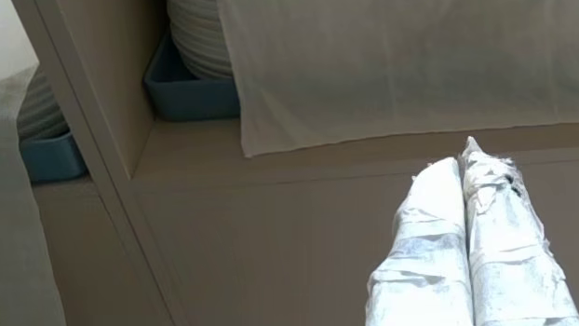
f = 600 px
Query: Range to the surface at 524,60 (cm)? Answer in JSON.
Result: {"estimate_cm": 51.4}
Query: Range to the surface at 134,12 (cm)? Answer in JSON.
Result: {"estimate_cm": 56.8}
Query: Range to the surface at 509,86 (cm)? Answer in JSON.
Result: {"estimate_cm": 52.3}
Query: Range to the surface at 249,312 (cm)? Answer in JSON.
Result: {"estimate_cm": 62.5}
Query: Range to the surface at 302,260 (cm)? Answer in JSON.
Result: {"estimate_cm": 57.7}
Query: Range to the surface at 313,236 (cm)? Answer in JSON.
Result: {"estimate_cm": 55.7}
